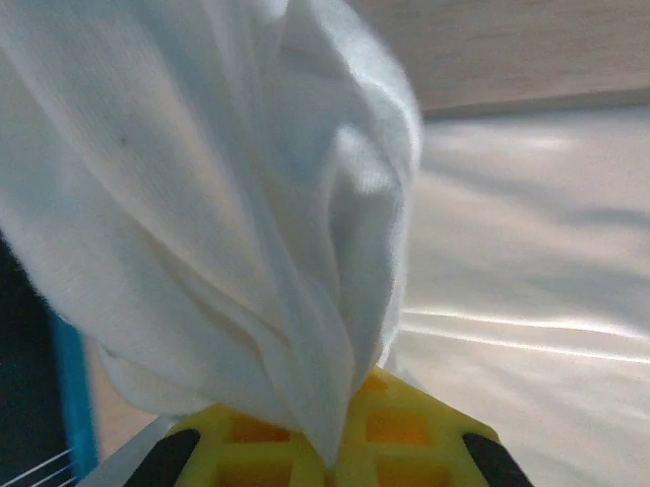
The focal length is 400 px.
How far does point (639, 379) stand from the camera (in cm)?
17.7

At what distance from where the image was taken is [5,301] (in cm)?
41.5

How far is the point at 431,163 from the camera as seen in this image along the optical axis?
8.32 inches

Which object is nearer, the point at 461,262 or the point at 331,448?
the point at 331,448

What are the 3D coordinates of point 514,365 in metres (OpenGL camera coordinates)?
(0.098, -0.064, -0.203)

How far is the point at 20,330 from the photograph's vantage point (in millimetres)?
427

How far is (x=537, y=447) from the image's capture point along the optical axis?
20.3cm

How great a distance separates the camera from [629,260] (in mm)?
174

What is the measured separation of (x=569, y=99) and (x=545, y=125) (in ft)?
0.045

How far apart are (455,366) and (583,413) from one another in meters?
0.062

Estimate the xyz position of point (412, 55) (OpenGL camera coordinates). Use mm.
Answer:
(47, 100, -208)

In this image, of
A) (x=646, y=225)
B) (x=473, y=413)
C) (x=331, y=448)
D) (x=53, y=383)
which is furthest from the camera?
(x=53, y=383)

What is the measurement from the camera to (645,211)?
169 millimetres

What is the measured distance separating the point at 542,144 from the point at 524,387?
0.401ft

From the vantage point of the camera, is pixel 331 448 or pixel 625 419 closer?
pixel 331 448

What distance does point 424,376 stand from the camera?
229 mm

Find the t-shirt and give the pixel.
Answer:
[254,203]

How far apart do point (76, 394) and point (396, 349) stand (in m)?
0.410
